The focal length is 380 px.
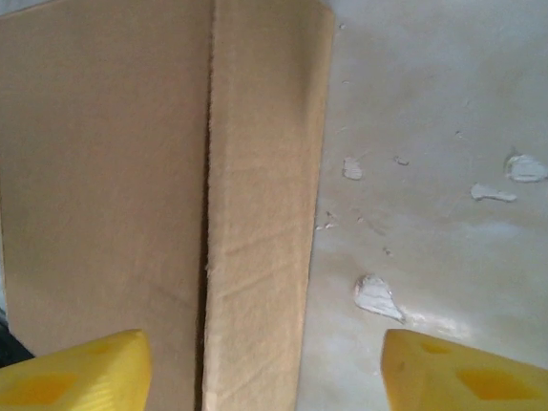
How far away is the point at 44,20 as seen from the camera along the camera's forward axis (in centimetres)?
13.2

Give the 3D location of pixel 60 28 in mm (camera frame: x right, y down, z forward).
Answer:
(-74, -61, 126)

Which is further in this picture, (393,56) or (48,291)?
(48,291)

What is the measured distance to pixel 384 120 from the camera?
11.4 cm

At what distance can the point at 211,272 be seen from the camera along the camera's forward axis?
0.317ft

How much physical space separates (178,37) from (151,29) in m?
0.011

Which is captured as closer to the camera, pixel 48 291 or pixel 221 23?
pixel 221 23

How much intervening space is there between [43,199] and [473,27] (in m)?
0.159

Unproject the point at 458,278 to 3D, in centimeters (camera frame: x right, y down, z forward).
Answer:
(5.2, 2.1, 10.7)

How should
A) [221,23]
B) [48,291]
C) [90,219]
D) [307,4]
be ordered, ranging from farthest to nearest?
[48,291]
[90,219]
[307,4]
[221,23]

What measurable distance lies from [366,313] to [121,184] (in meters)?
0.089

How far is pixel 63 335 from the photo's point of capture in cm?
15.2

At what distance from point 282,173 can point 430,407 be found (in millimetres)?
68

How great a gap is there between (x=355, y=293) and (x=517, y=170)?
60 mm

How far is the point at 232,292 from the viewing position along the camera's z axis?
102 millimetres

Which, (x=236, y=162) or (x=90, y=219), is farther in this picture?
(x=90, y=219)

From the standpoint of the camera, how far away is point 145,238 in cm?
11.1

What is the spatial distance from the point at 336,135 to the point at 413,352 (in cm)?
7.1

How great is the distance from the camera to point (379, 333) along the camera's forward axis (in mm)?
124

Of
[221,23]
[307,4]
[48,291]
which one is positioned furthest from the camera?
[48,291]

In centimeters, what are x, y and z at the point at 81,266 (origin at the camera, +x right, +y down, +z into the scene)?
(-7.1, 2.2, 13.6)

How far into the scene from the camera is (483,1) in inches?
3.76

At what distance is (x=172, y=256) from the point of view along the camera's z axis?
0.343 ft
